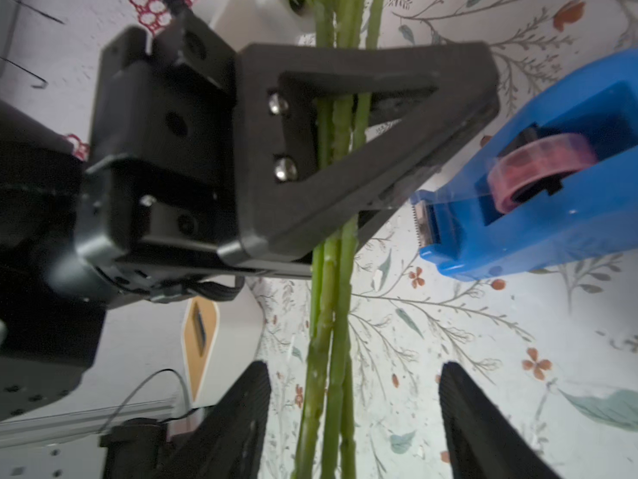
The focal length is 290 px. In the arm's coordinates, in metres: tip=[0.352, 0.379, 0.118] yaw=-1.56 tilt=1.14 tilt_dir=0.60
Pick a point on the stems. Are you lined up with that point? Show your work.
Stems: pixel (329, 320)
Spot straight below the gripper: (356, 380)
Gap right in the image ≈ 0.000 m
Gap up in the image ≈ 0.017 m
Image right, in the arm's axes = (cos(yaw), sin(yaw)) = (cos(-1.56), sin(-1.56)) = (0.011, -1.000)
Image up, in the arm's axes = (-sin(yaw), cos(yaw)) = (1.000, 0.011)
Move = gap right × image right + gap up × image up = 0.000 × (0.011, -1.000) + 0.017 × (1.000, 0.011) = (0.017, 0.000) m
Goal = tip + move = (0.352, 0.379) + (0.017, 0.000) = (0.369, 0.379) m
Length of the move = √(0.017² + 0.000²) = 0.017 m
Lined up (within 0.02 m)? 0.017 < 0.02, so yes
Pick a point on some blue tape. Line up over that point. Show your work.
Blue tape: pixel (615, 213)
Spot straight below the gripper: (356, 380)
Gap right in the image ≈ 0.070 m
Gap up in the image ≈ 0.048 m
Image right, in the arm's axes = (cos(yaw), sin(yaw)) = (cos(-1.56), sin(-1.56)) = (0.011, -1.000)
Image up, in the arm's axes = (-sin(yaw), cos(yaw)) = (1.000, 0.011)
Move = gap right × image right + gap up × image up = 0.070 × (0.011, -1.000) + 0.048 × (1.000, 0.011) = (0.049, -0.069) m
Goal = tip + move = (0.352, 0.379) + (0.049, -0.069) = (0.401, 0.310) m
Length of the move = √(0.049² + (-0.069)²) = 0.085 m
Lined up before moving (within 0.02 m)? 0.085 ≥ 0.02, so no
